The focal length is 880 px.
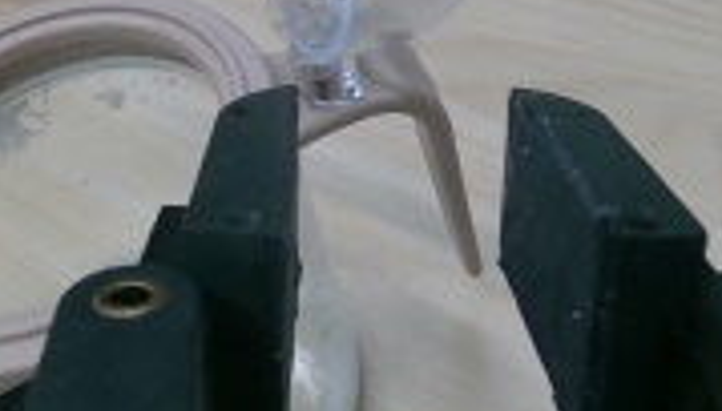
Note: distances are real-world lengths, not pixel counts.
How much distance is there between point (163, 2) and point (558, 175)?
97 millimetres

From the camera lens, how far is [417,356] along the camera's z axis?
212 mm

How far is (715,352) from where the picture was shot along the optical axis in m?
0.07

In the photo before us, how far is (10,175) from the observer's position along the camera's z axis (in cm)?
26.4

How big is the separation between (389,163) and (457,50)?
0.05 metres

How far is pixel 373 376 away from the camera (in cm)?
21.1

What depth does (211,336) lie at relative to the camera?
0.244 feet

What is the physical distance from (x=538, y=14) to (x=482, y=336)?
113 mm

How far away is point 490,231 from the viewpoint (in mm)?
229

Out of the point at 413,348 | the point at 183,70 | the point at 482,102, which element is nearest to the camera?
the point at 183,70

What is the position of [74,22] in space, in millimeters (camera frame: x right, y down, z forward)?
(-54, -35, 161)

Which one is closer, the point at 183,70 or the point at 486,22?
the point at 183,70

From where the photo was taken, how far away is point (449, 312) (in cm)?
21.8

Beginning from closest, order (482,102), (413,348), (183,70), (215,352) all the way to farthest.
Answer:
(215,352)
(183,70)
(413,348)
(482,102)

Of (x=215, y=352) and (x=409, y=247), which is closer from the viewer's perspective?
(x=215, y=352)

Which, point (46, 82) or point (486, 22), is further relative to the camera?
point (486, 22)

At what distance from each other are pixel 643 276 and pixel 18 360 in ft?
0.23

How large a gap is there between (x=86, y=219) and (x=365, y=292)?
0.09 metres

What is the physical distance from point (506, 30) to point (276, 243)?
21.3cm

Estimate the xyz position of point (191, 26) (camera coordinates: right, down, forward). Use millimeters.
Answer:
(-31, -33, 156)

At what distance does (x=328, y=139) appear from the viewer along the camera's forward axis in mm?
256

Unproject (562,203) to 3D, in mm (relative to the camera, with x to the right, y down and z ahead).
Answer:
(20, 0, 89)

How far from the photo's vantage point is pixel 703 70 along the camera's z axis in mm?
251
